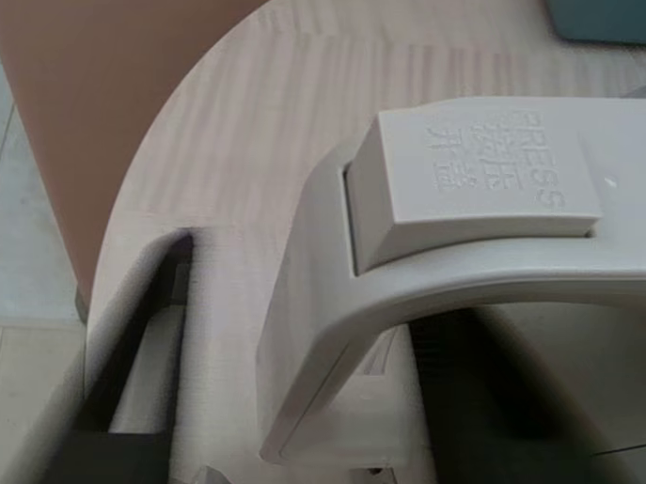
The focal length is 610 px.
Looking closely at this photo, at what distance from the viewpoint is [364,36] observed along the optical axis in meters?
0.379

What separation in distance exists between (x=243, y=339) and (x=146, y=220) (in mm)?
75

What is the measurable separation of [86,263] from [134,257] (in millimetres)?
663

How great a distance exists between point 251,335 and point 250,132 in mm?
116

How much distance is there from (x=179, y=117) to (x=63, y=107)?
34.2 cm

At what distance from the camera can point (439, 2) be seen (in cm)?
40.8

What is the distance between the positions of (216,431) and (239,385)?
0.070ft

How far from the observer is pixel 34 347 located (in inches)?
39.11

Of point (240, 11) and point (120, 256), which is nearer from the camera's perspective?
point (120, 256)

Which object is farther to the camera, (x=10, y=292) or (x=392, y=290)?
(x=10, y=292)

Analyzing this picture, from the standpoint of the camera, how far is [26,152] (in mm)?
1194

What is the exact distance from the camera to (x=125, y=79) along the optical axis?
0.570 metres

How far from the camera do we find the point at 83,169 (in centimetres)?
68.6

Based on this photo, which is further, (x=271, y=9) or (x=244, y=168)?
(x=271, y=9)

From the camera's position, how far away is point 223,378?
9.77 inches

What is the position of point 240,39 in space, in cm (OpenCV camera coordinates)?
(-4.9, -11.7, 35.9)

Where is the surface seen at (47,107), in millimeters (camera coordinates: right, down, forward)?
(-280, -137, 598)

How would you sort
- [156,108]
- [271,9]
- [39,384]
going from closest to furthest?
[271,9] → [156,108] → [39,384]

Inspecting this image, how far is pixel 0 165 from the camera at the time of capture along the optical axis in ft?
3.823

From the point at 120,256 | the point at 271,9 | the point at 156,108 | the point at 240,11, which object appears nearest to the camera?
the point at 120,256

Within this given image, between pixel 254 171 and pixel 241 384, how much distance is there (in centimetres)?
11.3

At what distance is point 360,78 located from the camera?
0.359 metres

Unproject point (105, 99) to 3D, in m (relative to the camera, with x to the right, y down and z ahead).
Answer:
(-0.215, -0.141, 0.590)
